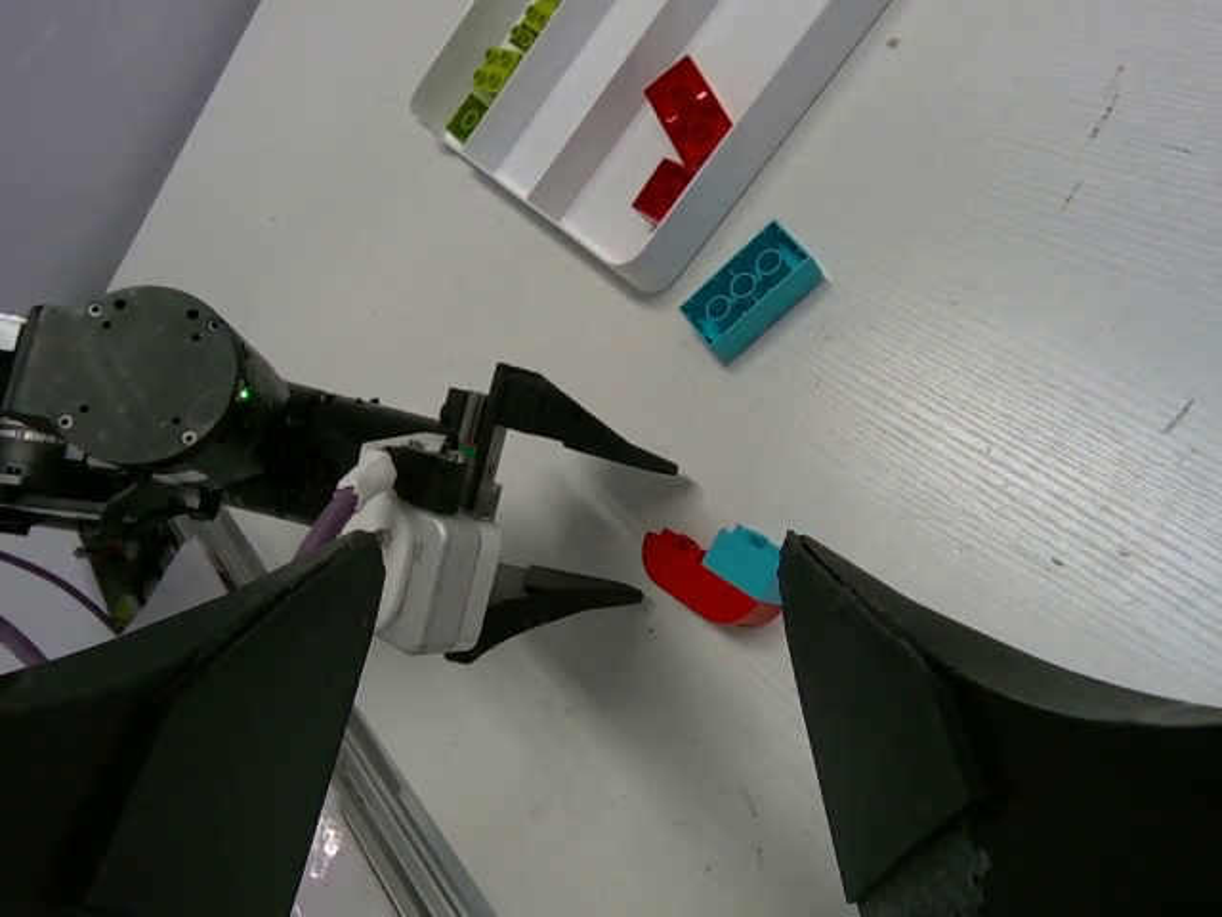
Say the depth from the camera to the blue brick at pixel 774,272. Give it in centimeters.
35.6
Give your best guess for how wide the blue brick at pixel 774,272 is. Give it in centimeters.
3.6
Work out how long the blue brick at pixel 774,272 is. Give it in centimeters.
6.4
